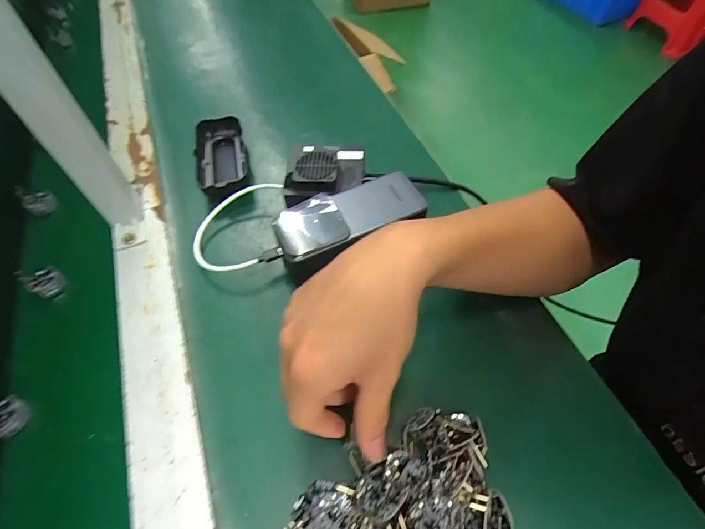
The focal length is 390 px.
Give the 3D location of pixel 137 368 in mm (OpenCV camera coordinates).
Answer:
(-171, 83, 308)

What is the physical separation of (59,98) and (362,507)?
35.5 centimetres

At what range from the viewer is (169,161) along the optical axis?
0.422 metres

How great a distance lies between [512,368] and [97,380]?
37.9cm

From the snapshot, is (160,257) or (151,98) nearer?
(160,257)

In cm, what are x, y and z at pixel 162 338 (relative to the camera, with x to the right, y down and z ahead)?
(-15.7, 6.1, 32.1)

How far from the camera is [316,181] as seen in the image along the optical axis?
0.358 meters

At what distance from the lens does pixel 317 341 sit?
212mm

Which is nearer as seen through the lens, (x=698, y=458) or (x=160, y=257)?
(x=698, y=458)

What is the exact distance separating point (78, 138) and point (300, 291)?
231 millimetres

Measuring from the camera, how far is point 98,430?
354 millimetres

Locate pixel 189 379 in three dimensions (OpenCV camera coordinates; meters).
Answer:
(-0.128, 0.090, 0.305)

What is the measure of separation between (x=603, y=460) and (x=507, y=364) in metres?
0.089

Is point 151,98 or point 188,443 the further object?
point 151,98

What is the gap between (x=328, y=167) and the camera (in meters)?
0.365

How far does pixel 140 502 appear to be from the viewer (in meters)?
0.260

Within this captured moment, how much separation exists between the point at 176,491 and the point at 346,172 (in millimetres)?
294

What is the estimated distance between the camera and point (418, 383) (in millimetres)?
326

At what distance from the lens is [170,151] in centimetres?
43.1

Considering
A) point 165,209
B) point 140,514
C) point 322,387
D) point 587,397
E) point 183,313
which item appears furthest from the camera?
point 165,209

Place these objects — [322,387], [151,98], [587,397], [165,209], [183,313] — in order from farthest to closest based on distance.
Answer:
[151,98], [165,209], [183,313], [587,397], [322,387]

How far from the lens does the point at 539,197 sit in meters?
0.316

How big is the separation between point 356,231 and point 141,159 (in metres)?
0.287
